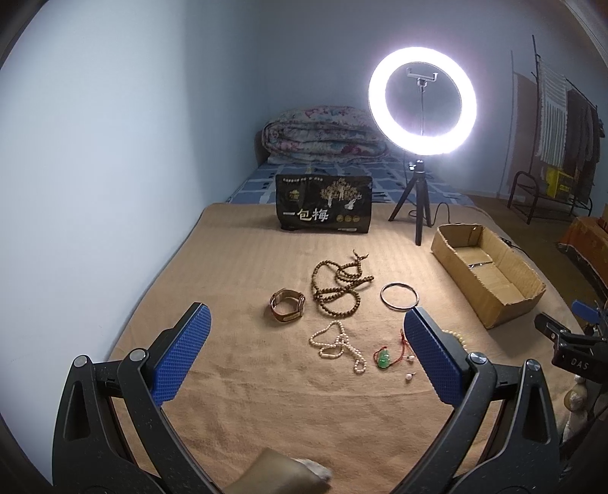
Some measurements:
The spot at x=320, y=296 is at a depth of 0.384 metres.
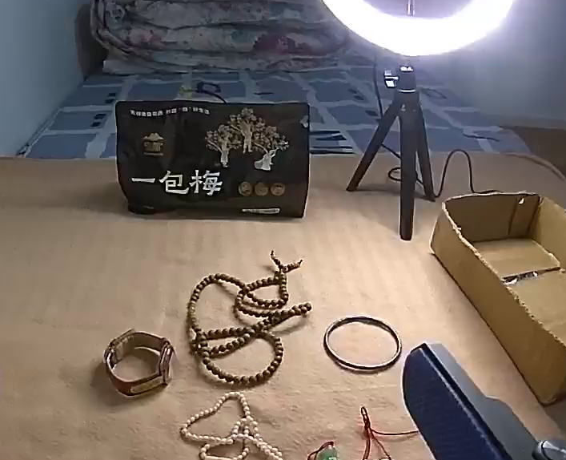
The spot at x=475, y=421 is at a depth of 0.084 metres.
